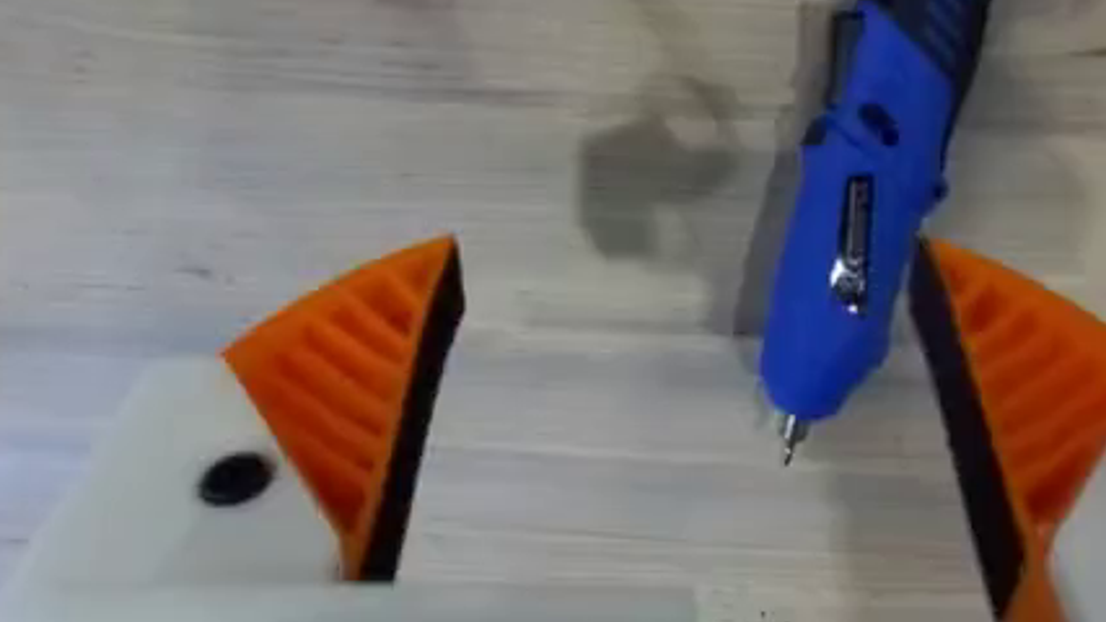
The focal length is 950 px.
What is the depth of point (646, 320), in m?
0.388
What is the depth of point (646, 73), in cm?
36.7
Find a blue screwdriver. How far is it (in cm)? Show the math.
Position in the image: (881, 161)
Edges: (800, 143), (944, 179)
Span in the image = √((944 − 800)² + (179 − 143)²) = 148 px
Physical span ≈ 5.3 cm
Depth = focal length × physical span / span in the image = 950 × 5.3 / 148 = 34.0 cm
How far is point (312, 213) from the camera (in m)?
0.383
